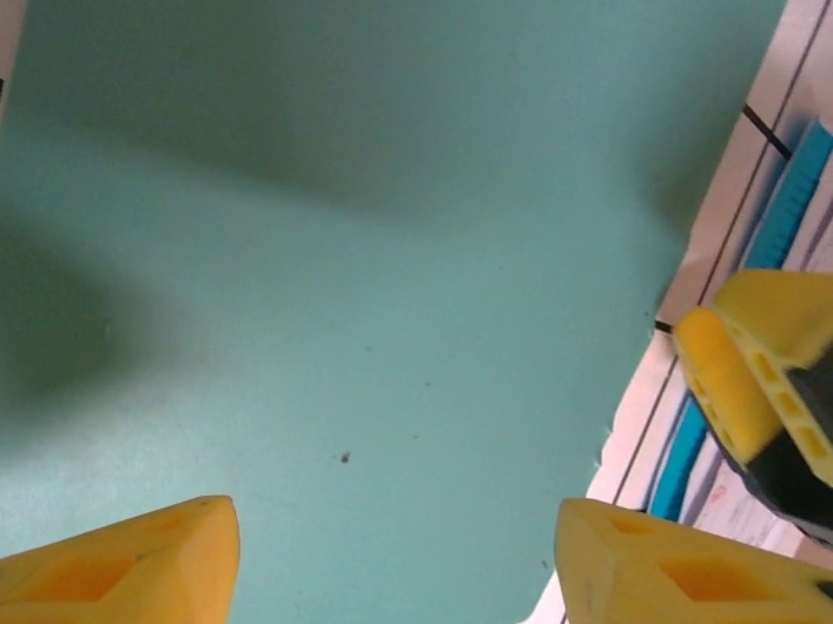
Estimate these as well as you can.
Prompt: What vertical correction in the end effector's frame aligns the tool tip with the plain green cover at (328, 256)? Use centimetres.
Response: It's 2.5 centimetres up in the gripper's frame.

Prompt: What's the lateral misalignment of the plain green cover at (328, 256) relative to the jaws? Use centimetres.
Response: I'd say 1.7 centimetres to the left.

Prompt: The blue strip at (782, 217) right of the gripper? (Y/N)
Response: Y

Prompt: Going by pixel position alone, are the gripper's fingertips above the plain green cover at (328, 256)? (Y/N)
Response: N.

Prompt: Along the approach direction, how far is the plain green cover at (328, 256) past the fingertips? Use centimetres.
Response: It's 6.5 centimetres.

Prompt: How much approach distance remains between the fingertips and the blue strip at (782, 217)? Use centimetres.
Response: About 20.4 centimetres along the axis.

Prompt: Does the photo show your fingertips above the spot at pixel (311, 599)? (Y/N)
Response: Y.

